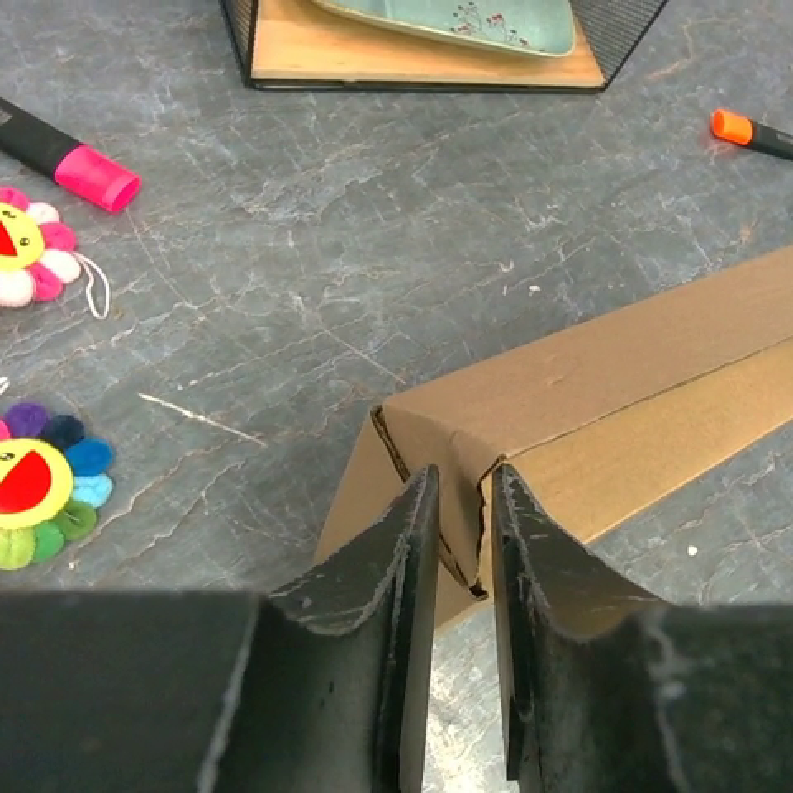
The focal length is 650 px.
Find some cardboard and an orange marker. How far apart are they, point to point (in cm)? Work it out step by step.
Cardboard: pixel (622, 405), depth: about 16.7 cm
Orange marker: pixel (732, 128), depth: about 57.6 cm
Gap across the image: about 31.3 cm
Depth gap = 57.6 - 16.7 = 40.9 cm
Distance = sqrt(gap across the image^2 + depth gap^2) = sqrt(31.3^2 + 40.9^2) = 51.5 cm
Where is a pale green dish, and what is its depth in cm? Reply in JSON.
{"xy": [508, 25], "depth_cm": 49.5}
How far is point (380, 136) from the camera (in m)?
0.443
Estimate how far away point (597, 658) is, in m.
0.039
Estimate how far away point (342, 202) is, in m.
0.414
